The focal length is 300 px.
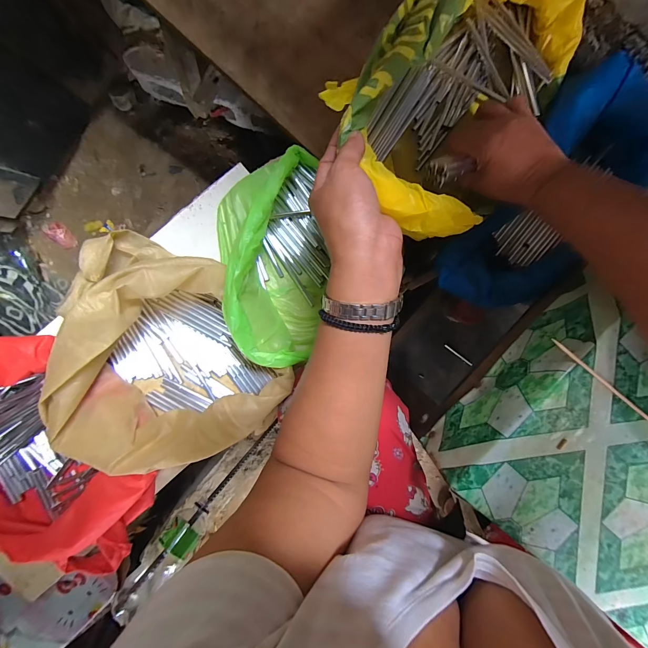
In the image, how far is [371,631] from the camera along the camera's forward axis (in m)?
0.169

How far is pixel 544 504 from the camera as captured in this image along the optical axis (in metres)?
0.297

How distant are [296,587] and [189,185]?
763 millimetres

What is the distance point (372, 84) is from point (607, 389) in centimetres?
35.5

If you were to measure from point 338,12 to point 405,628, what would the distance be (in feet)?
1.913

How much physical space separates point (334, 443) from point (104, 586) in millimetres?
457

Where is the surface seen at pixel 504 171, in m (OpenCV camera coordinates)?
(0.185, -0.157, 0.309)

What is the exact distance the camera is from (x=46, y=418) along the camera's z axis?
314 millimetres

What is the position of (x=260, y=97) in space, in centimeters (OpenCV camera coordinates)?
(-7.9, -28.1, 37.4)

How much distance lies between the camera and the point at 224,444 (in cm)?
35.7

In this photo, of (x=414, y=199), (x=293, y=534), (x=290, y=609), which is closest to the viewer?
(x=290, y=609)

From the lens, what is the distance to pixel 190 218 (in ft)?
1.310

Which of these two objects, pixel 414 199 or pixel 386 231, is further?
pixel 414 199

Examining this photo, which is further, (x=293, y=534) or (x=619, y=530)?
(x=619, y=530)

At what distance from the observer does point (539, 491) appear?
0.296 m

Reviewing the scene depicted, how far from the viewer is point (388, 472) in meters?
0.347

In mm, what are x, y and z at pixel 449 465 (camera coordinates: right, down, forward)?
(130, 146, 312)

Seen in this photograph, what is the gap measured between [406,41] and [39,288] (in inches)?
36.42

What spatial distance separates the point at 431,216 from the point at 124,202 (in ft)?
2.616

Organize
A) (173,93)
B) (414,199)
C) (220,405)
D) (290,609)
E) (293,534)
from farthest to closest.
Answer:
(173,93) → (220,405) → (414,199) → (293,534) → (290,609)

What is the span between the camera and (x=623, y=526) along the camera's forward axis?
306mm

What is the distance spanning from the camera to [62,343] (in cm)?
31.1

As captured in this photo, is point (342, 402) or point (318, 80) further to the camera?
point (318, 80)
